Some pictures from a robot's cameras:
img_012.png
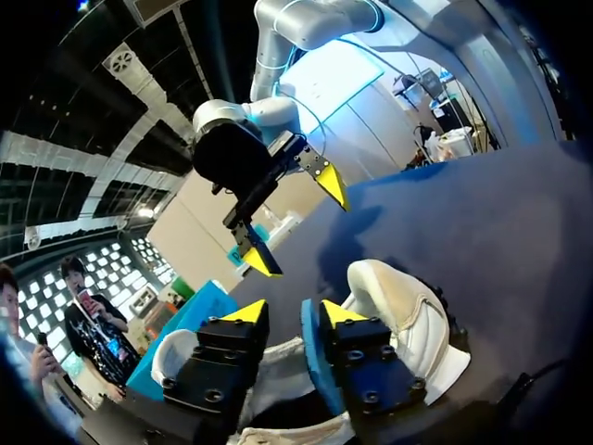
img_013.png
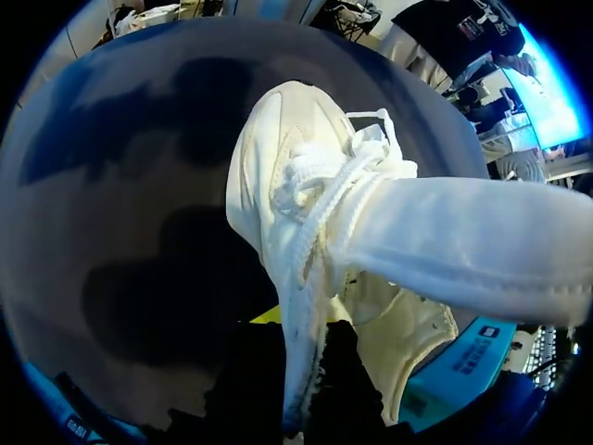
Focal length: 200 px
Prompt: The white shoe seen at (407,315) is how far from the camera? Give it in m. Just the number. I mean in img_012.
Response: 0.08

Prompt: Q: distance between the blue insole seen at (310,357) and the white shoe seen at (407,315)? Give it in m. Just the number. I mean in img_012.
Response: 0.05

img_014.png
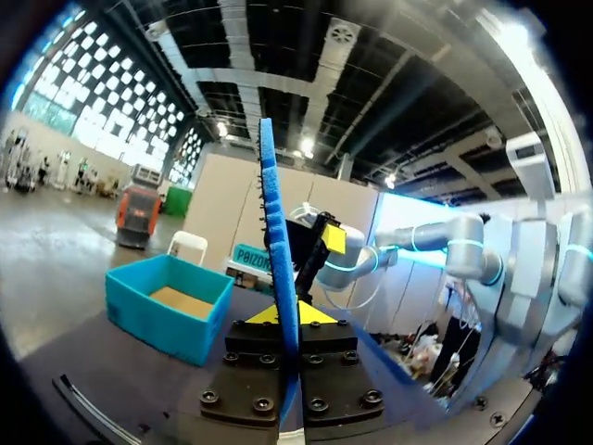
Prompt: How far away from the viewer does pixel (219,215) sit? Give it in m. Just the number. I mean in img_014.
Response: 2.49

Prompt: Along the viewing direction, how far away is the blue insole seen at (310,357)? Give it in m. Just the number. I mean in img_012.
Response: 0.07

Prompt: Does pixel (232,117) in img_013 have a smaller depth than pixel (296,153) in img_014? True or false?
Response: true

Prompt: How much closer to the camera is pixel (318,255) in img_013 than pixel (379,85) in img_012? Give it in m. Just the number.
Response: 2.02

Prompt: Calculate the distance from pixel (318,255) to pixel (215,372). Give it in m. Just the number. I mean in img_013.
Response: 0.16

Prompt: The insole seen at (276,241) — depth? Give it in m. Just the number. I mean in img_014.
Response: 0.08

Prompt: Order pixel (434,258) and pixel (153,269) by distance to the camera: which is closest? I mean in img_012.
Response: pixel (434,258)

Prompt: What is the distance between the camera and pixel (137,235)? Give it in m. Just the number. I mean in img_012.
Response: 6.03

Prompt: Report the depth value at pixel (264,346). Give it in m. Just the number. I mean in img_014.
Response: 0.07

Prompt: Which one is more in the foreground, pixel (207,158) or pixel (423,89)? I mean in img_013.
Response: pixel (207,158)

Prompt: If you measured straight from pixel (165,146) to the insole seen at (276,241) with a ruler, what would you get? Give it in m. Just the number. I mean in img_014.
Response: 8.68

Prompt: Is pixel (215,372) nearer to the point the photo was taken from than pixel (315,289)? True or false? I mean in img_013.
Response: false

